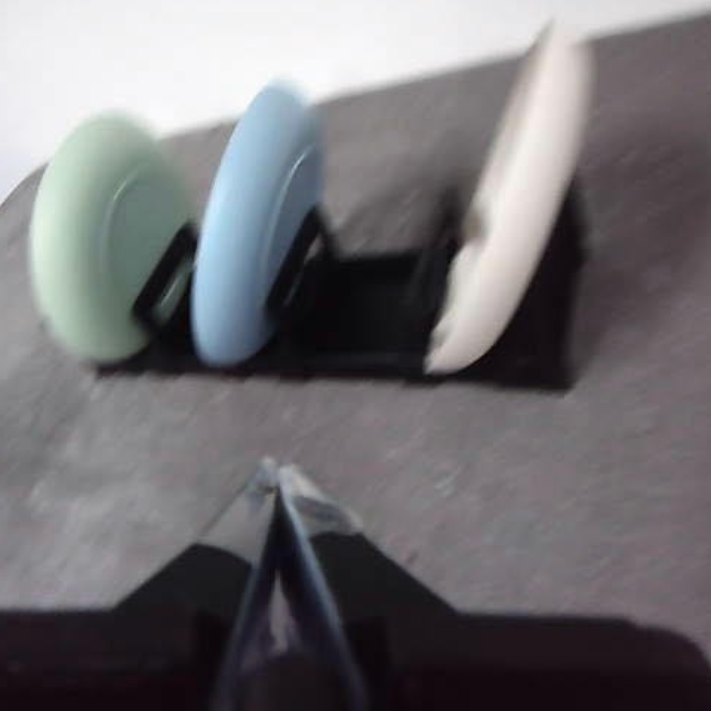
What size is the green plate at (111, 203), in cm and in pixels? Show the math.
Actual size: about 17.2 cm
Edge pixels: (64, 347), (141, 129)
Size in pixels = sqrt((141 - 64)^2 + (347 - 129)^2) = 231 px
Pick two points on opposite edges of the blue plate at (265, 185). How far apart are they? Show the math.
Actual size: about 17.7 cm
Edge pixels: (207, 363), (299, 97)
Size in pixels = sqrt((299 - 207)^2 + (363 - 97)^2) = 281 px
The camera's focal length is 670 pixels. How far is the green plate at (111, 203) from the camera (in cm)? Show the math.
Distance from the camera = focal length * actual size / size in pixels = 670 * 17.2 / 231 = 49.9 cm
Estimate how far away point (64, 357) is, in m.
0.655
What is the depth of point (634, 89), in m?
0.528
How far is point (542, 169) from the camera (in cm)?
29.0
